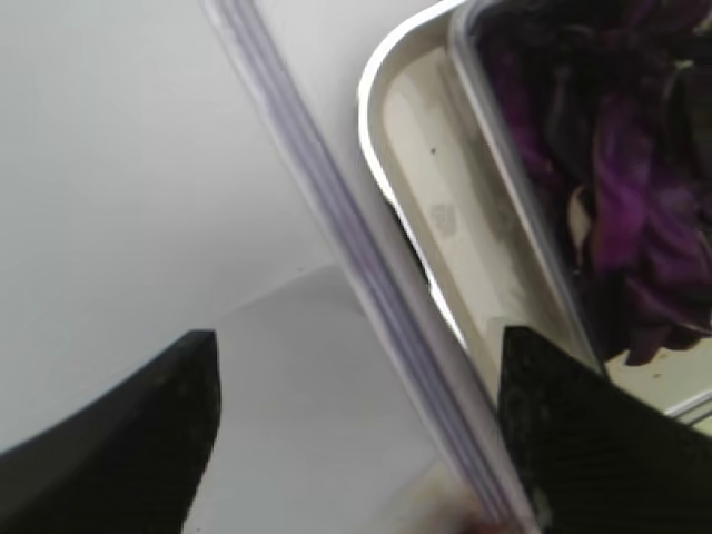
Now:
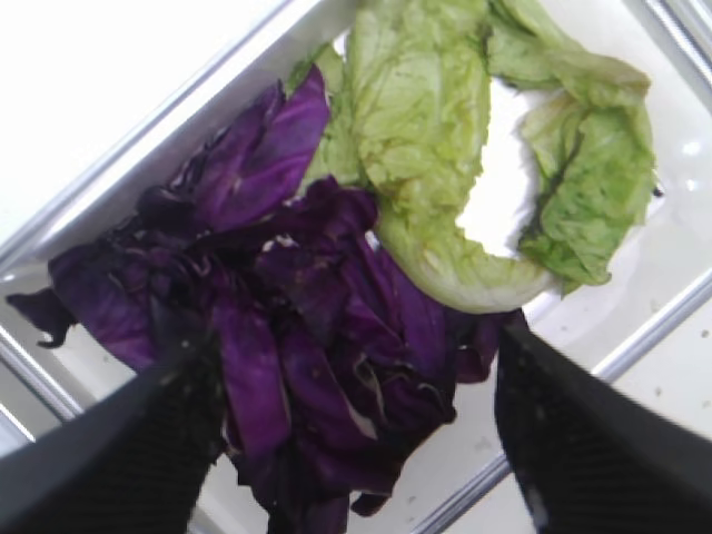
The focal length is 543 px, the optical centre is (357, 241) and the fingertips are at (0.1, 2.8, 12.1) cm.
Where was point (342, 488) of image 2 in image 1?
[663, 320]
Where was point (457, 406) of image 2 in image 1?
out of view
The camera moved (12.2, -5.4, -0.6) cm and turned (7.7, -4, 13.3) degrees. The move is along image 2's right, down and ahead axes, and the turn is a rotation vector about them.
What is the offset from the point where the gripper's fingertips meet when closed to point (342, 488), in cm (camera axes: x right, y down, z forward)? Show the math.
Same point in image 1: (663, 320)
Lens distortion: small
With the camera's turn undone = (663, 320) rotated by (-7.7, 4, -13.3) degrees = (741, 318)
Disparity in x = 741 − 342 = 399 px
Pixels from centre = 741 − 357 = 384 px
Depth = (focal length × move right − pixels from centre × move ahead) / disparity = (543 × 12.2 − 384 × (-0.6)) / 399 = (6624.6 − (-230.4)) / 399 = 6855 / 399 = 17.2 cm
Right of the camera = (x − centre x) × depth / focal length = (342 − 357) × 17.2 / 543 = -0.5 cm
Down from the camera = (y − centre y) × depth / focal length = (488 − 241) × 17.2 / 543 = 7.8 cm
Offset = (right, down, depth) − fingertips = (-0.5, 7.8, 17.2) − (0.1, 2.8, 12.1) = (-0.6, 5.0, 5.1) cm
Between the fingers? no
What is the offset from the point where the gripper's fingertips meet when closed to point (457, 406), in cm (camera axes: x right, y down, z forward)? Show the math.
Same point in image 1: out of view, so can't triangulate
Estimated depth ≈ 19.9 cm
Right of the camera = (x − centre x) × depth / focal length = (457 − 357) × 19.9 / 543 = 3.7 cm
Down from the camera = (y − centre y) × depth / focal length = (406 − 241) × 19.9 / 543 = 6.0 cm
Offset = (right, down, depth) − fingertips = (3.7, 6.0, 19.9) − (0.1, 2.8, 12.1) = (3.6, 3.2, 7.8) cm
Between the fingers? no
